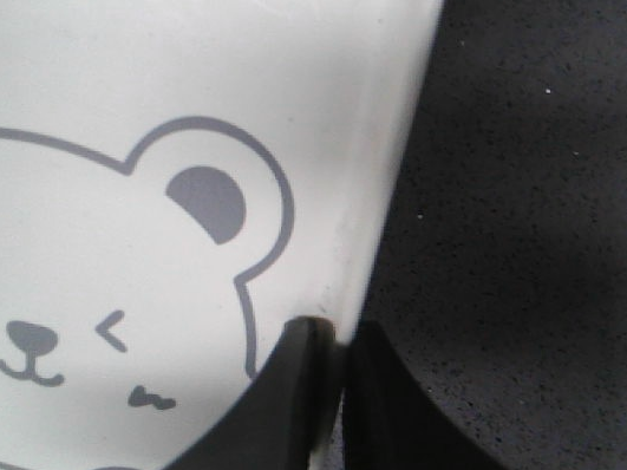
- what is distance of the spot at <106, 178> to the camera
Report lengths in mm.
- 106 millimeters
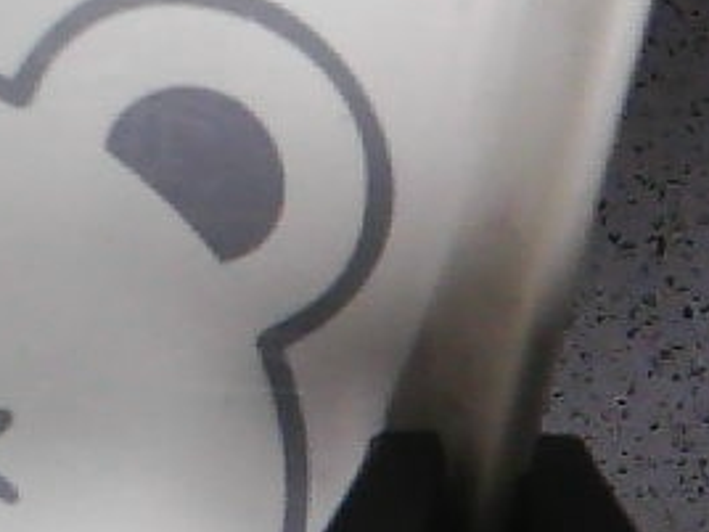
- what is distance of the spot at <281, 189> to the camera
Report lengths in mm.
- 123 millimeters
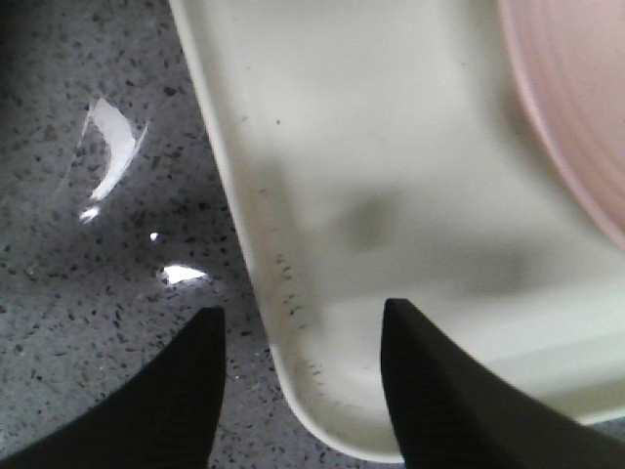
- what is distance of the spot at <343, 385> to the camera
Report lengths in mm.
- 154 millimeters
